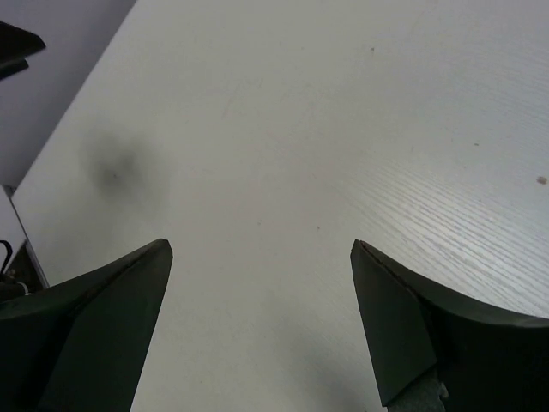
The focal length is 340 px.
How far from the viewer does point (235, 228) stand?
1.264 feet

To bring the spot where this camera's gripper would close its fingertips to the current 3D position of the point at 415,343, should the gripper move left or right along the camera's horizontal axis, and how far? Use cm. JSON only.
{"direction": "right", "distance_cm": 4.2}

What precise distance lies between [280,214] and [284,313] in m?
0.102

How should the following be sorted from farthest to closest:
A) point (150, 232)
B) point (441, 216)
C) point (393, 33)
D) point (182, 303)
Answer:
point (150, 232), point (182, 303), point (393, 33), point (441, 216)

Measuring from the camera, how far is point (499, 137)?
27.8cm

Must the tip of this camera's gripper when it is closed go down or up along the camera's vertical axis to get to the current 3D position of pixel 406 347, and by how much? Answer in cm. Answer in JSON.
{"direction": "down", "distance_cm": 2.0}

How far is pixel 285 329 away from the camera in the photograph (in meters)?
0.326

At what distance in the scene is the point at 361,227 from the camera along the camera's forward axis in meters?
0.316

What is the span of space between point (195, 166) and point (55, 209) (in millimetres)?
321

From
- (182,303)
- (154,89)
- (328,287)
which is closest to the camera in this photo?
(328,287)

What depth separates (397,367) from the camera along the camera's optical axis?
9.7cm

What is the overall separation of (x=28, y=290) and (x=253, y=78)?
0.501 metres

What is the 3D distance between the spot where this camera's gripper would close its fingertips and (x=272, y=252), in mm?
207

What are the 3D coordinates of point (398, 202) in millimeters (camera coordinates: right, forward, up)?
(113, 305, 8)

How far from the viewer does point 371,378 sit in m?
0.279

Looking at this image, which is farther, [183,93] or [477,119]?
[183,93]

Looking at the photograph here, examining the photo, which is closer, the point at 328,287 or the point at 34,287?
the point at 328,287

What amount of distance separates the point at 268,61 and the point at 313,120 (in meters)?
0.117

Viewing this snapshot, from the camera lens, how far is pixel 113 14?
26.05 inches

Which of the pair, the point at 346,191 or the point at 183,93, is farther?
the point at 183,93

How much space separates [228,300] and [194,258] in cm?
7.3

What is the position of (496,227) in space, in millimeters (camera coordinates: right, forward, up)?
(176, 264, -13)

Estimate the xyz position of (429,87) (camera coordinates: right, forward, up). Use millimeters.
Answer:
(147, 318, 118)

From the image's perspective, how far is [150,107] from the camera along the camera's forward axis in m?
0.521

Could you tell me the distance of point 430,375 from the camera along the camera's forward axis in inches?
3.01

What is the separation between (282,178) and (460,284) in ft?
0.653

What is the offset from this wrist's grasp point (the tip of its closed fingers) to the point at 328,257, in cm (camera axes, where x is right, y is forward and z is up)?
(5.8, 17.4, -2.8)
